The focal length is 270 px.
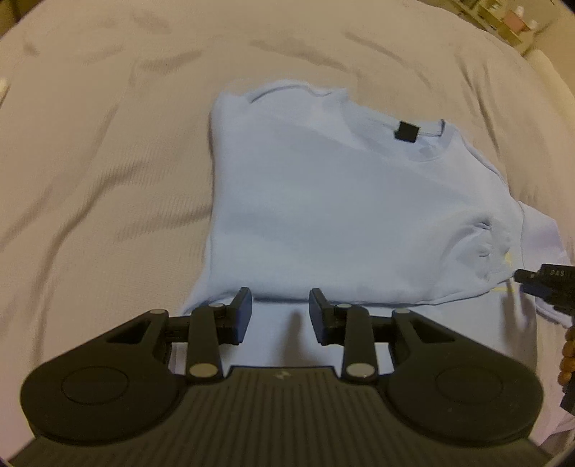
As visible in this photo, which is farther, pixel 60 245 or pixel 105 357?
pixel 60 245

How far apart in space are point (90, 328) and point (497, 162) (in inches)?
23.34

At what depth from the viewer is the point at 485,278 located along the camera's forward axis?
0.778 feet

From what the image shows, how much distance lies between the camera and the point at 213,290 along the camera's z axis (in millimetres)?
169

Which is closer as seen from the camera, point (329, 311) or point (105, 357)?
point (105, 357)

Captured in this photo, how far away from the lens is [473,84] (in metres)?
0.425

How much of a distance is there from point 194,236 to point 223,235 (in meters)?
0.024

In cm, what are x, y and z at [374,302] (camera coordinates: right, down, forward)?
(7.1, 5.5, 20.0)

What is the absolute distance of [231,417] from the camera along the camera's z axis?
0.045 meters

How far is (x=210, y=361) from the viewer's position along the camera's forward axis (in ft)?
0.209

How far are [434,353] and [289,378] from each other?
41 millimetres

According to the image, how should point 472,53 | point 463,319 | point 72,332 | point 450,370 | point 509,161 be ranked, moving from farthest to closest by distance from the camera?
point 472,53 > point 509,161 > point 463,319 > point 72,332 > point 450,370

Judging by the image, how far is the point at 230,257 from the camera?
181 mm

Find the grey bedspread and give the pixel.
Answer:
(90,162)

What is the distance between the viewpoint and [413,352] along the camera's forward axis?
0.064 metres

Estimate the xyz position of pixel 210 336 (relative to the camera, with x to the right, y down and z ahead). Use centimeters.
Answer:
(-2.4, 3.3, 7.8)

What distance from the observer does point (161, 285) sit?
171 mm

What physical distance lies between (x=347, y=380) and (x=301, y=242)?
14.6cm
